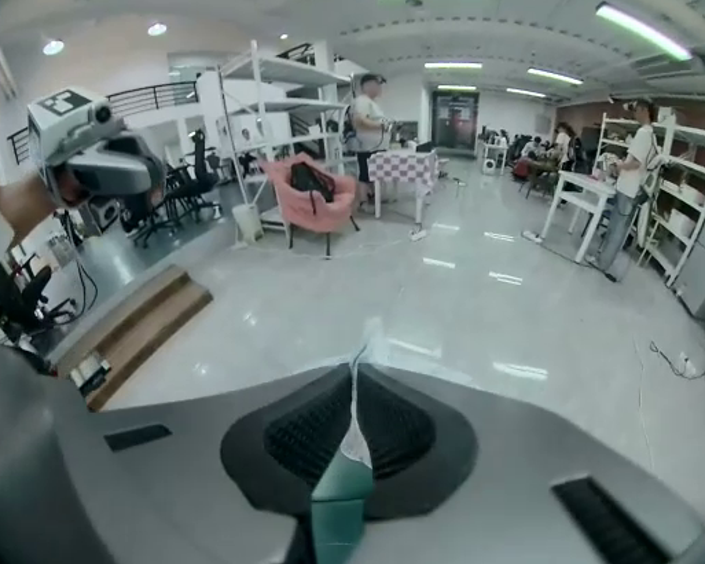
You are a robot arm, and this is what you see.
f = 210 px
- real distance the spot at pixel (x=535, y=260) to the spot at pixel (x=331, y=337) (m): 2.278
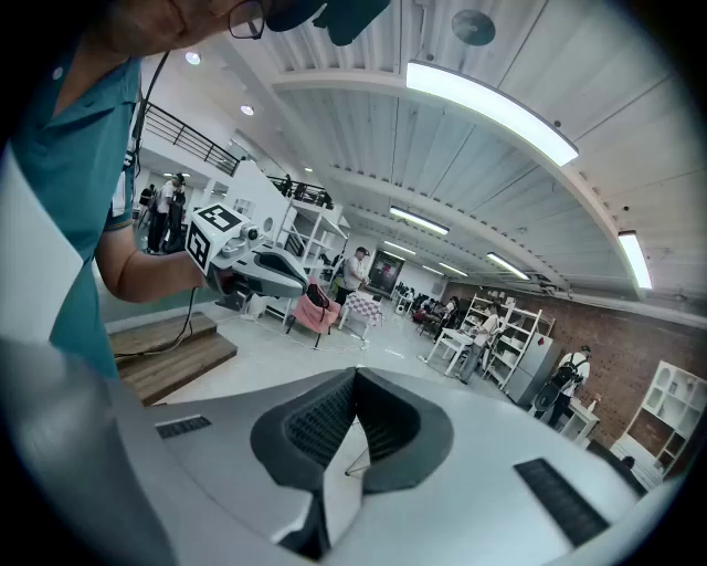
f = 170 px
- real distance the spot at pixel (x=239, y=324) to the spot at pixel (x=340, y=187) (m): 3.999
